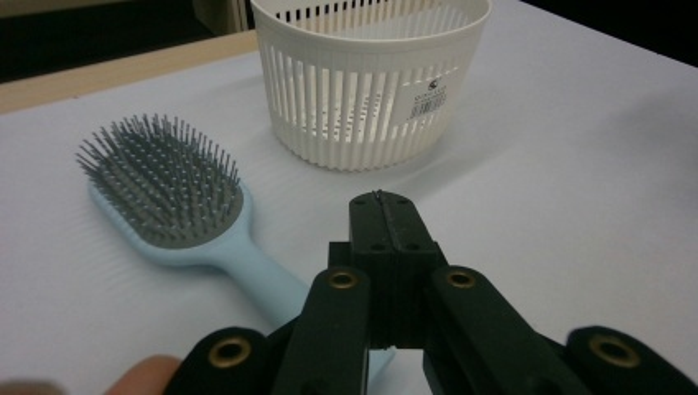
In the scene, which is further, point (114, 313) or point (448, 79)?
point (448, 79)

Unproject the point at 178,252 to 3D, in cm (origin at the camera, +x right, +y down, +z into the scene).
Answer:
(-9.3, 3.0, 19.5)

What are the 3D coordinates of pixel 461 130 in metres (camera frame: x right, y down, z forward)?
(0.102, -0.061, 0.323)

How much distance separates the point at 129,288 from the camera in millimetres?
194

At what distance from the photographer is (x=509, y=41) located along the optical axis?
1.544 ft

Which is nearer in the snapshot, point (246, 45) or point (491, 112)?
point (491, 112)

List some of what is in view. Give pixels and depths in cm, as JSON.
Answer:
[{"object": "hairbrush", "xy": [168, 198], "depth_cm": 20.7}]

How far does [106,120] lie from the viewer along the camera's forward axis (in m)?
0.29

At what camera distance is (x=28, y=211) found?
0.730 ft

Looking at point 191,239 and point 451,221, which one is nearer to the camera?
point 191,239

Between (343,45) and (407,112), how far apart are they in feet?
0.21

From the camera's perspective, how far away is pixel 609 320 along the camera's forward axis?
205 millimetres

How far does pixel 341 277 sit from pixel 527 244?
0.674 ft

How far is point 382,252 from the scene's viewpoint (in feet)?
0.26

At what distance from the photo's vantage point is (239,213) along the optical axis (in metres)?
0.22

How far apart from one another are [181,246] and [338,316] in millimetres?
162

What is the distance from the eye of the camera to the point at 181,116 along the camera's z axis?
1.000 ft

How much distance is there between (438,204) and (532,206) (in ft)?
0.24
